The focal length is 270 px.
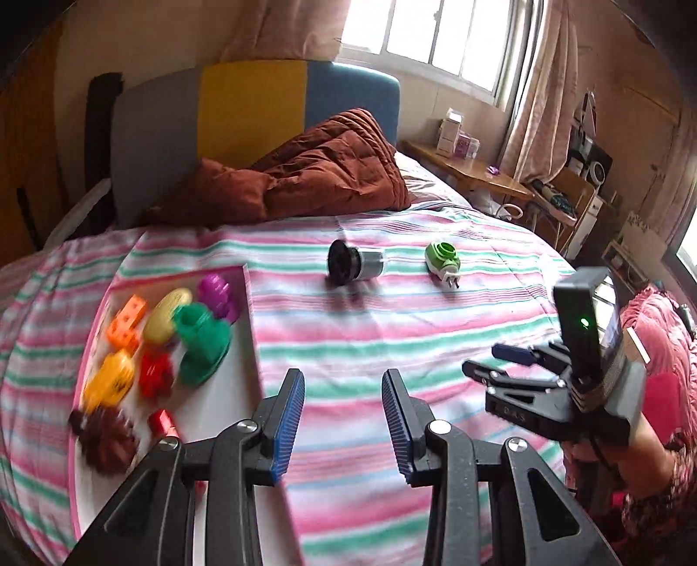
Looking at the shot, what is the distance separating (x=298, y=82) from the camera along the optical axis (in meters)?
0.670

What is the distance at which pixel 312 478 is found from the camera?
0.171m

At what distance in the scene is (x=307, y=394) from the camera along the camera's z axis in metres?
0.225

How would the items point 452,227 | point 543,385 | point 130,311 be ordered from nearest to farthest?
point 543,385 → point 130,311 → point 452,227

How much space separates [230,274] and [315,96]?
813 millimetres

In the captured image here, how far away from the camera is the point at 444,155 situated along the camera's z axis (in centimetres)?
103.1

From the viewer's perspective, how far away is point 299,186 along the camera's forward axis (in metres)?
0.413

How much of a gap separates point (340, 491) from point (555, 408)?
0.537 ft

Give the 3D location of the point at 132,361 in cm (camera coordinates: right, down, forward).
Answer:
(-21.3, 5.8, 20.6)

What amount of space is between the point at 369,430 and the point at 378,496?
5.9 cm

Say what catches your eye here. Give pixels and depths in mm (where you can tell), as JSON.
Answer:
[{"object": "wooden side table", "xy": [471, 168], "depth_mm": 984}, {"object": "brown quilt", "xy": [323, 170], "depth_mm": 446}, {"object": "pink-rimmed tray", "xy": [251, 305]}]

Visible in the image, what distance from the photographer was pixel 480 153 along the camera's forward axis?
1.315 m

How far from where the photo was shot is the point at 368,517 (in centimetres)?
15.2

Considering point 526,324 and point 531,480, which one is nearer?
point 531,480

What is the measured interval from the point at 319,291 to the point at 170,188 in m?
0.838

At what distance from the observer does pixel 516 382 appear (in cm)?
17.2

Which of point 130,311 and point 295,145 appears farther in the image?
point 295,145

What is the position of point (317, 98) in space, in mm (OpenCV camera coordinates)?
(-87, -715, 725)
